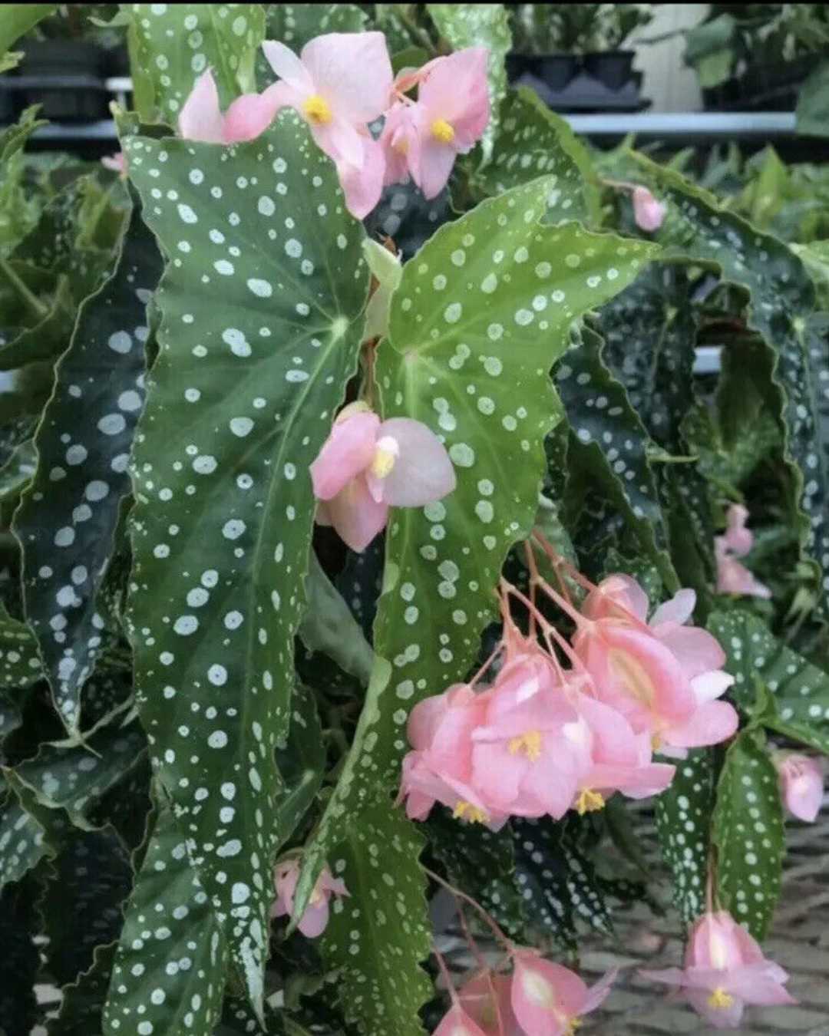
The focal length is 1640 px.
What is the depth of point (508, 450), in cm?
35.3
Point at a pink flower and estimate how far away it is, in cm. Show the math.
Position in the image: (339, 103)
Edge pixels: (318, 36), (370, 210)
Apparent size = √((370 − 318)² + (210 − 36)²) = 182 px
True size ≈ 4.2 cm
Depth = focal length × true size / apparent size = 1640 × 4.2 / 182 = 37.8 cm
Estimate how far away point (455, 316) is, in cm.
36.3
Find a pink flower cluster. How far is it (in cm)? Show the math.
Position in the image: (571, 712)
Edge pixels: (400, 790), (717, 647)
Apparent size = √((717 − 400)² + (790 − 647)²) = 348 px
True size ≈ 7.7 cm
Depth = focal length × true size / apparent size = 1640 × 7.7 / 348 = 36.3 cm
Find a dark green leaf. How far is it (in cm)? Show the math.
Position in the image: (749, 834)
Edge pixels: (748, 730), (755, 938)
Apparent size = √((755 − 748)² + (938 − 730)²) = 208 px
True size ≈ 5.9 cm
Depth = focal length × true size / apparent size = 1640 × 5.9 / 208 = 46.5 cm
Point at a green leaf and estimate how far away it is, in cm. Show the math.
Position in the image: (231, 484)
Edge pixels: (213, 981), (287, 111)
Apparent size = √((287 − 213)² + (981 − 111)²) = 873 px
True size ≈ 18.7 cm
Depth = focal length × true size / apparent size = 1640 × 18.7 / 873 = 35.1 cm
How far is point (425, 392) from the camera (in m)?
0.361
